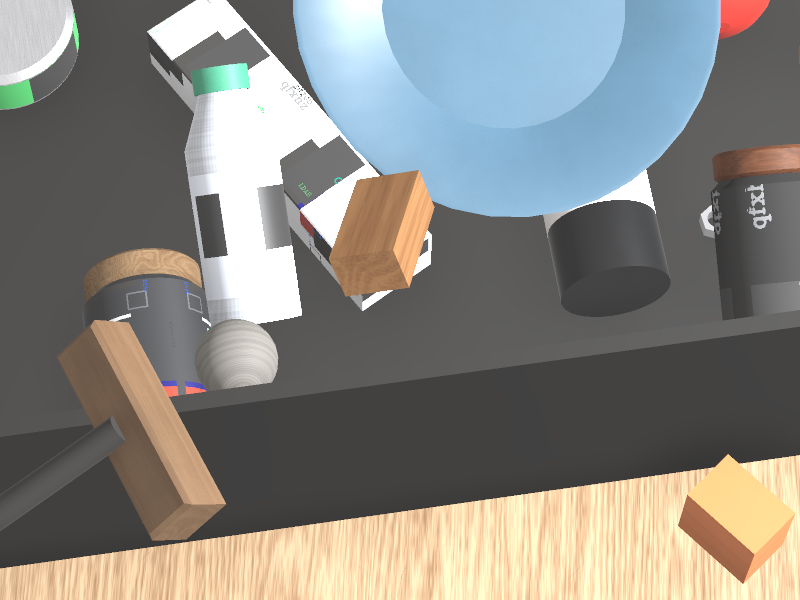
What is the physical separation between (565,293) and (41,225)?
0.30m

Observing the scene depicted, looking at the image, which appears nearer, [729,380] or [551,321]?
[729,380]

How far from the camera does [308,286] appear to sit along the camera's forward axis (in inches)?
55.25

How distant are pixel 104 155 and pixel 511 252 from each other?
236 millimetres

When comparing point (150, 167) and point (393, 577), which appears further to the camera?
point (150, 167)

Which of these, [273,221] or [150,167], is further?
[150,167]

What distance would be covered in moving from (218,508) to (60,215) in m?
0.45

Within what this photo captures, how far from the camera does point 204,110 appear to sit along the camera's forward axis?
132.7 centimetres

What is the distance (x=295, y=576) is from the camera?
1333 mm

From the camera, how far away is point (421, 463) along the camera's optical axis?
129.2cm

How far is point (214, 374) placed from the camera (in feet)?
4.24

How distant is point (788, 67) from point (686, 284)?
15.4cm

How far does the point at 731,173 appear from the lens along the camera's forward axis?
4.424 feet

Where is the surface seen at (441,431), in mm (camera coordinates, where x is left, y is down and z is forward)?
(-21, 65, 1258)

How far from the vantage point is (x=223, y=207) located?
1.32 m

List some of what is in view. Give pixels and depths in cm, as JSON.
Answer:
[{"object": "bottle", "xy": [239, 203], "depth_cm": 131.8}, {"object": "jar", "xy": [757, 229], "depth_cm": 133.8}]

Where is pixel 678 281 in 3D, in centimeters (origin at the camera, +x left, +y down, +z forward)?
(-15.4, -1.0, 140.7)

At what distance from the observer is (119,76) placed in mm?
1461
